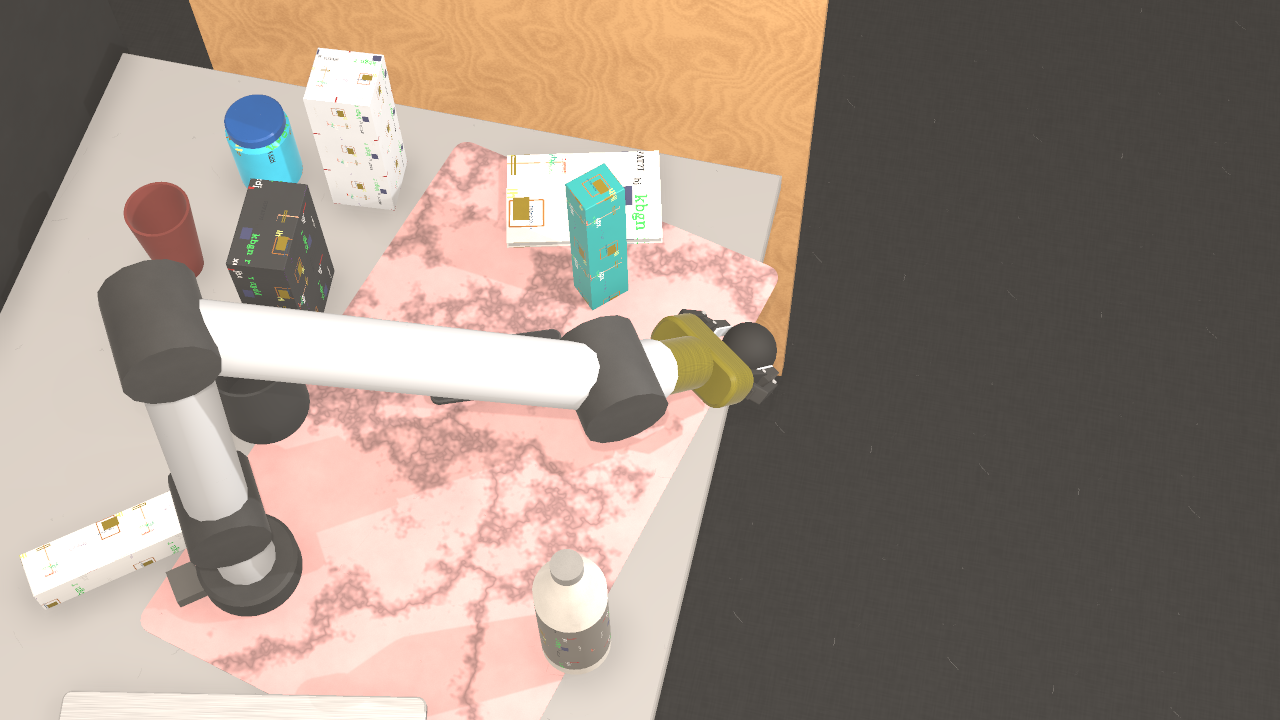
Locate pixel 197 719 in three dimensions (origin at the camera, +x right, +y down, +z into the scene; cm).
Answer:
(-42.1, 34.2, 168.9)

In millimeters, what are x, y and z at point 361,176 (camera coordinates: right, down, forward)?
(-303, -199, 1927)

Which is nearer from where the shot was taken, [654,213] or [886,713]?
[654,213]

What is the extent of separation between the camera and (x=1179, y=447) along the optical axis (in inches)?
107.58

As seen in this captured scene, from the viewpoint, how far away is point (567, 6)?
83.66 inches

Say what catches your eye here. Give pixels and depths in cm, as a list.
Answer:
- bottle (572,612): 158.9 cm
- cup (164,224): 191.8 cm

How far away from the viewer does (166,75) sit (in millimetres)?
2074

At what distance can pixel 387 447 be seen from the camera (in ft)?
6.029

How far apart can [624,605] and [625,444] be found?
6.94 inches

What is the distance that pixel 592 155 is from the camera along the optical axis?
199.8 centimetres

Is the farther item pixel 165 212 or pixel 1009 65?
pixel 1009 65

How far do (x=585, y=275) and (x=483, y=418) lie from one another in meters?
0.184

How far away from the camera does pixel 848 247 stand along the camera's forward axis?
291.4 cm

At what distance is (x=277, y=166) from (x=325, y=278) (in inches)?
5.59

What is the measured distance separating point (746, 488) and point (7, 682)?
1.261 m

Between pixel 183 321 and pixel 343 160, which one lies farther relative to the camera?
pixel 343 160

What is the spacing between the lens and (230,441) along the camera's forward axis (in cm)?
152.3

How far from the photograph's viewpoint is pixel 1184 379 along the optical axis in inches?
109.80
